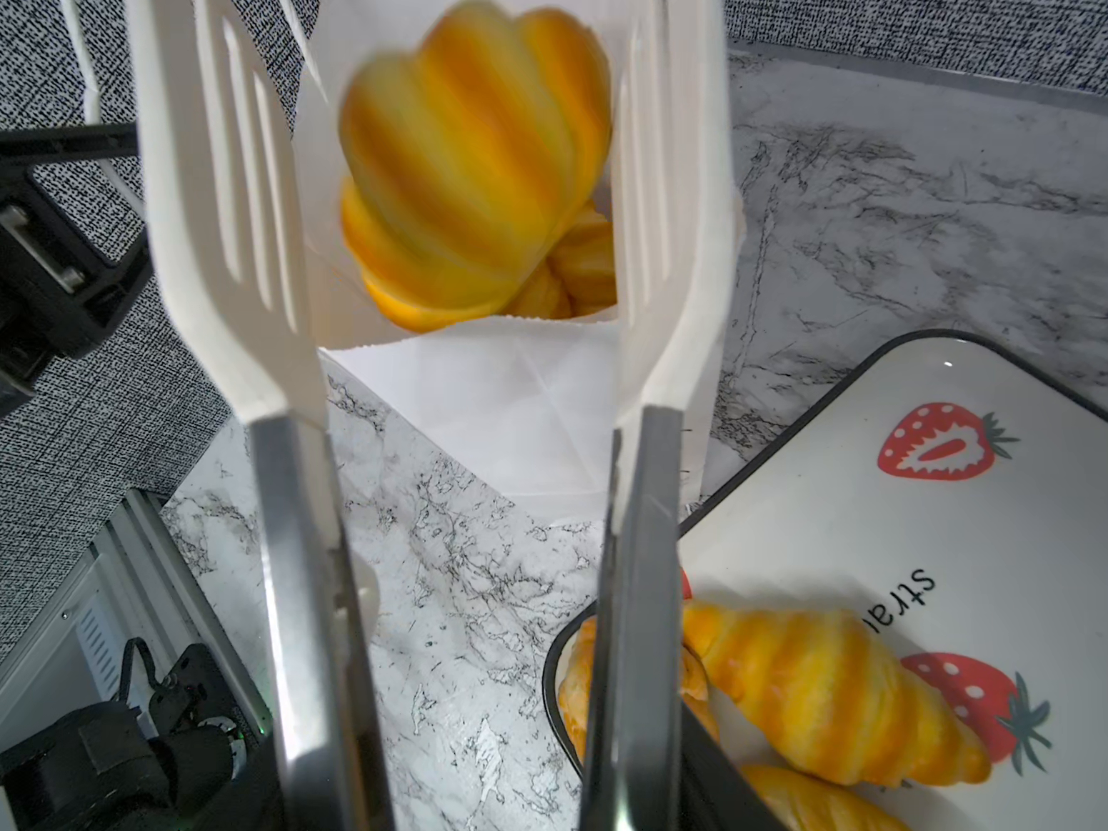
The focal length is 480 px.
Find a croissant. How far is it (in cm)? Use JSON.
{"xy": [849, 715], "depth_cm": 23.7}
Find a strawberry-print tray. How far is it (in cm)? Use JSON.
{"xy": [958, 504], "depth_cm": 28.4}
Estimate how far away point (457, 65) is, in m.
0.117
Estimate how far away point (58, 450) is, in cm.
49.6
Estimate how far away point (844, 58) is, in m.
0.417
